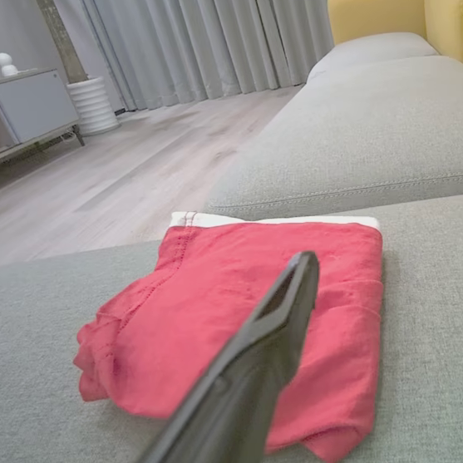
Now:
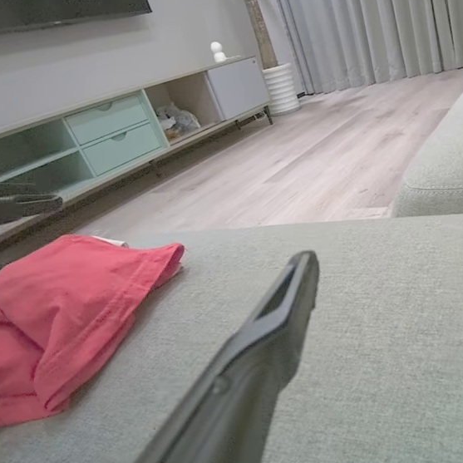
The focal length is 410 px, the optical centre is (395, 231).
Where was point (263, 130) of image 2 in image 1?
[72, 152]
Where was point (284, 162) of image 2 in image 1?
[99, 187]
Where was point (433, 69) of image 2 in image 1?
[269, 85]
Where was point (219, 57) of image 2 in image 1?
[8, 71]
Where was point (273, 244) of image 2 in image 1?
[46, 274]
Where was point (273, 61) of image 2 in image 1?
[81, 74]
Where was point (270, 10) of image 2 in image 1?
[74, 18]
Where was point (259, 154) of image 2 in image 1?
[68, 180]
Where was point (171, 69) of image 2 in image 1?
out of view
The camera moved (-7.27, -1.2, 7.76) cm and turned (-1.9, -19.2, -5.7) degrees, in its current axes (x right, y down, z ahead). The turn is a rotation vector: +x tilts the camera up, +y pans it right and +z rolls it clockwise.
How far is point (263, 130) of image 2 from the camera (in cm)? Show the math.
Same point in image 1: (72, 152)
Lens distortion: too large to triangulate
Depth ≈ 291.1 cm
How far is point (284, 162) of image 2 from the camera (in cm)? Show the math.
Same point in image 1: (99, 187)
Lens distortion: small
Corrected for the turn = (99, 187) rotated by (1.9, 19.2, 5.7) degrees = (277, 162)
Shift in x = 277 - 284 = -7 px, too small to triangulate
Depth ≈ 204.2 cm
